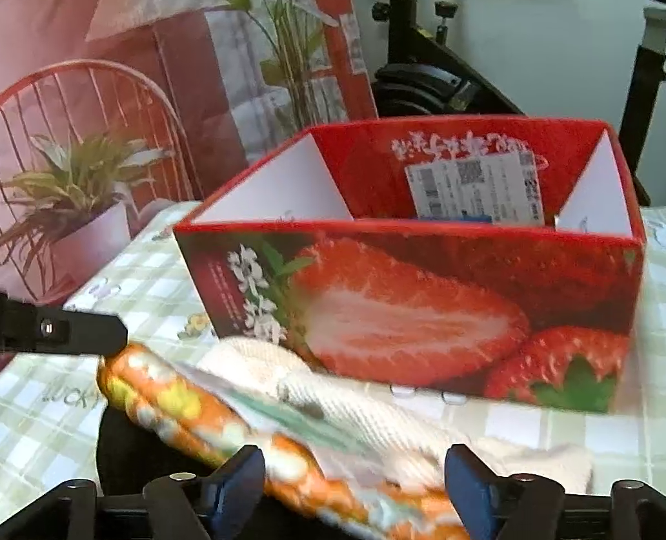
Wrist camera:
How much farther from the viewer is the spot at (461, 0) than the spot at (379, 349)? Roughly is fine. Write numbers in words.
eighty-nine centimetres
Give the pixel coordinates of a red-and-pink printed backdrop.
(22, 20)
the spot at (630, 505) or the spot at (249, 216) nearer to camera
the spot at (630, 505)
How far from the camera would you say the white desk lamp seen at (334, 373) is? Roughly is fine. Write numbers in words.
not in the image
